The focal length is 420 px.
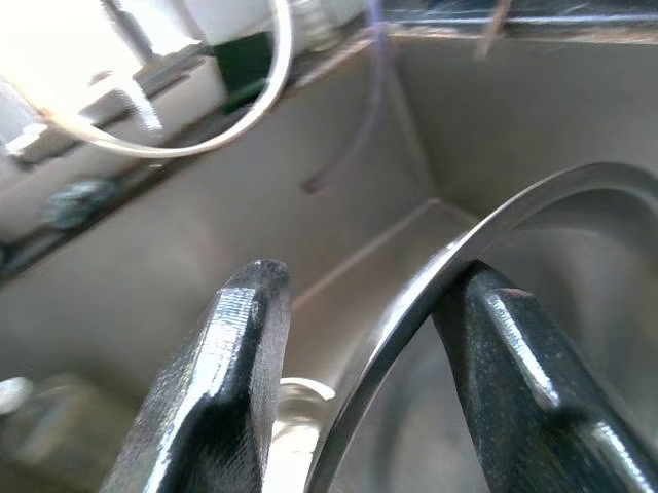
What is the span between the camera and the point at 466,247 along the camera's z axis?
0.296ft

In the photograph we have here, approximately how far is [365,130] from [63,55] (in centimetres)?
29.7

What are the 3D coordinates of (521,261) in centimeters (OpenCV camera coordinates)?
(6.1, 0.5, 13.0)

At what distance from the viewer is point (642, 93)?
229 mm

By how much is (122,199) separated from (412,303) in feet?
1.19

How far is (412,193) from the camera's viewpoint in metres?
0.52

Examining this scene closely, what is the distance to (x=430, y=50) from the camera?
362 mm

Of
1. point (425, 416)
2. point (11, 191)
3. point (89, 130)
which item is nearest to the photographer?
point (425, 416)

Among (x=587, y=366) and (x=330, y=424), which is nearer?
(x=587, y=366)

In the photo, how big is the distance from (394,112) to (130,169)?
0.28 meters

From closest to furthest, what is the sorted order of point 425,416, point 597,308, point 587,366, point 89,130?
point 587,366, point 425,416, point 597,308, point 89,130

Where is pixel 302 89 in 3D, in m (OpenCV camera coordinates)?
(-0.029, -0.153, 0.404)

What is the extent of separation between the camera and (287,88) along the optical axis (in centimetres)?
39.8

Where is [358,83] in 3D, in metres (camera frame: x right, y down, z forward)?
(0.027, -0.168, 0.426)

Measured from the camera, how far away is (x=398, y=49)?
398mm

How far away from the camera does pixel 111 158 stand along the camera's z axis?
400 millimetres

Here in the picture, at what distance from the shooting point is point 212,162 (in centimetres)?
39.9

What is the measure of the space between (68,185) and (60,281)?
0.310 ft

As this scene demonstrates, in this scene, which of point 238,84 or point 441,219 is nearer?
point 238,84

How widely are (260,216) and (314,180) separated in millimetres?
71

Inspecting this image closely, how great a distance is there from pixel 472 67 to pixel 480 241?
0.943 ft

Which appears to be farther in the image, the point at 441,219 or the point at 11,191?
the point at 441,219

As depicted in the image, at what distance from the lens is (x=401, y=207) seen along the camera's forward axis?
1.707 ft
